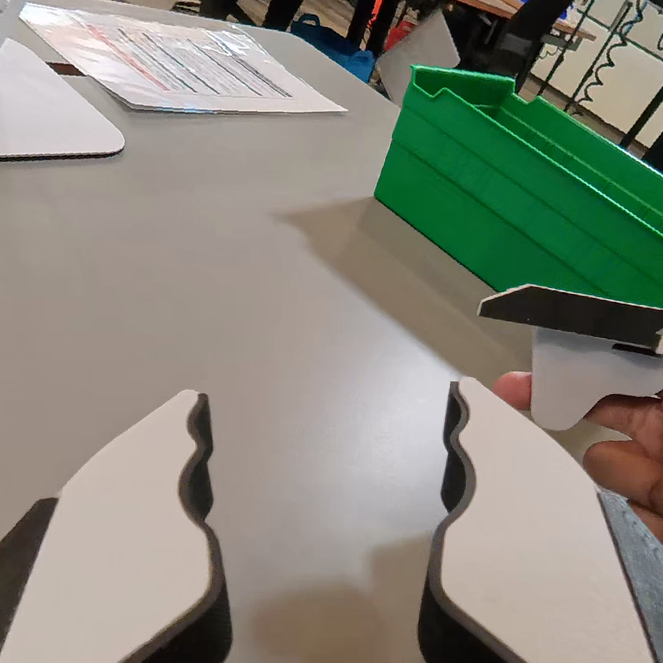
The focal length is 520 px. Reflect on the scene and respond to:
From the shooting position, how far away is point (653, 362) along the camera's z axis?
220mm

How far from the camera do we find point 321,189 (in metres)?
0.471

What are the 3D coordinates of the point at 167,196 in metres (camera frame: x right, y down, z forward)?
(-0.109, -0.083, 0.367)

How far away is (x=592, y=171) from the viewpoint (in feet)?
1.831

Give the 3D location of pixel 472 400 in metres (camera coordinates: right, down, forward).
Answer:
(0.031, 0.017, 0.114)

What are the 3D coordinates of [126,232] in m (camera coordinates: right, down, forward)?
(-0.119, -0.053, 0.317)

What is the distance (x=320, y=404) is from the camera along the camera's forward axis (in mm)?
265

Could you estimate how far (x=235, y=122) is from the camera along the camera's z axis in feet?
1.668

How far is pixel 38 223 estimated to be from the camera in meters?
0.293

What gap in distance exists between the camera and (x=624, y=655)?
0.058 m

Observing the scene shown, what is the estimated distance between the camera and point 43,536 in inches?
3.05

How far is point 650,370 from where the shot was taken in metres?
0.220
